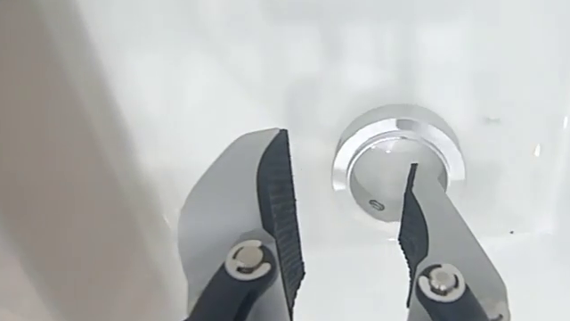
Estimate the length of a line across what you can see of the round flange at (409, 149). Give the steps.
Real size ~ 4.6 cm
Edges: (341, 192), (447, 126)
Size in the image = sqrt((447 - 341)**2 + (192 - 126)**2) = 125 px
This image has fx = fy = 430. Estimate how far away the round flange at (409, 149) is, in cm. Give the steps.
Distance from the camera = focal length * real size / size in the image = 430 * 4.6 / 125 = 15.8 cm
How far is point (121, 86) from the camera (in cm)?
16.0
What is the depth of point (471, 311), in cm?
8.1
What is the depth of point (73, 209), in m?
0.146
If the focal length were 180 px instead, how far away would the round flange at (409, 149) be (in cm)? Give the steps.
Distance from the camera = focal length * real size / size in the image = 180 * 4.6 / 125 = 6.6 cm
